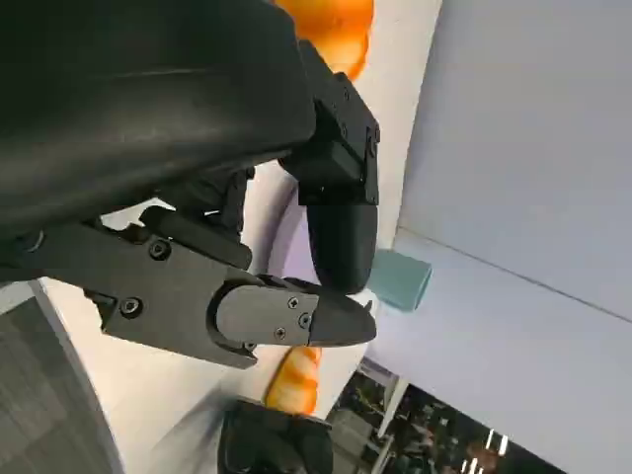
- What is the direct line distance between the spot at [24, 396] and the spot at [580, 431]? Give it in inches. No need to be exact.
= 46
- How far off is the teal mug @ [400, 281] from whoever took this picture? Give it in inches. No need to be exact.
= 23
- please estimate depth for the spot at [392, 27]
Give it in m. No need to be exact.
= 0.39
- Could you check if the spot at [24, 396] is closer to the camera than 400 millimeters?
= No
